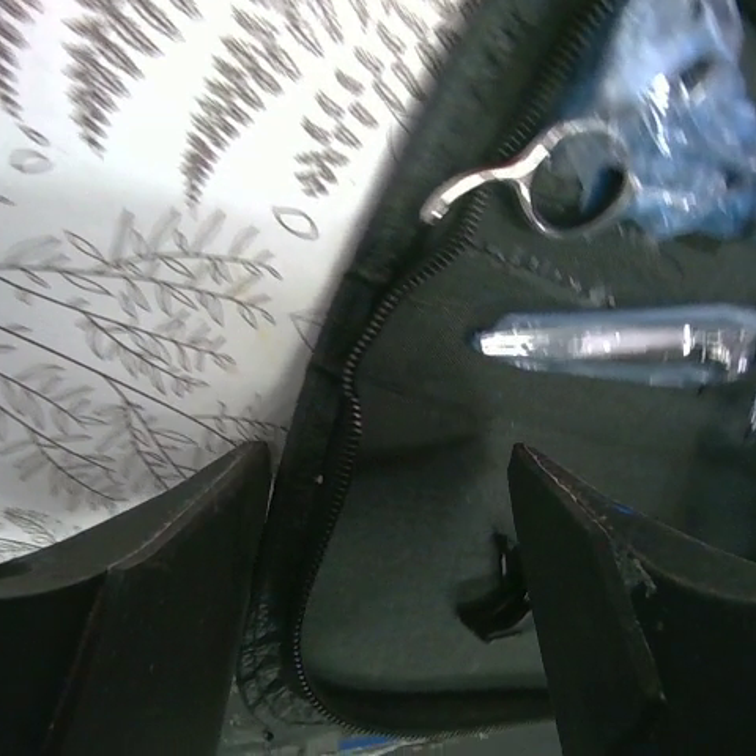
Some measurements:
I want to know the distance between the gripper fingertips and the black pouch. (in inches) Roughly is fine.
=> 3 inches
